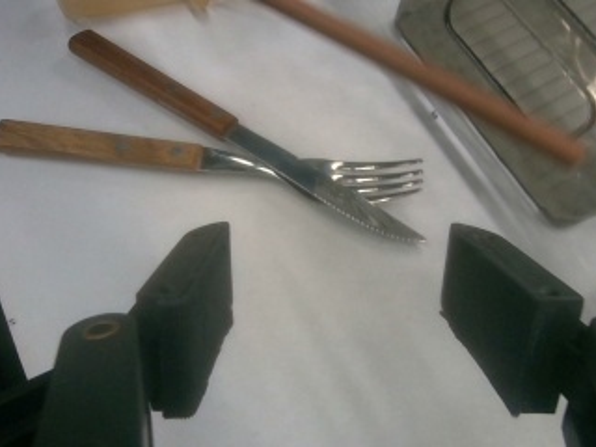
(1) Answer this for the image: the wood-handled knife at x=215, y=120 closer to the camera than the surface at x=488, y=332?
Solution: nope
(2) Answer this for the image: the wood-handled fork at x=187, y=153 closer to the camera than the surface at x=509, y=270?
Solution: nope
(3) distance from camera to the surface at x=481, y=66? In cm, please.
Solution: 19.0 centimetres, roughly.
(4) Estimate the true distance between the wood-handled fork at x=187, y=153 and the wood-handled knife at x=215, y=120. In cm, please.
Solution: I get 2.2 centimetres.
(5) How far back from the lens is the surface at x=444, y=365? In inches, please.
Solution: Around 7.0 inches.
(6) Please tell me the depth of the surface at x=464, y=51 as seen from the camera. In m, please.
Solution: Around 0.194 metres.
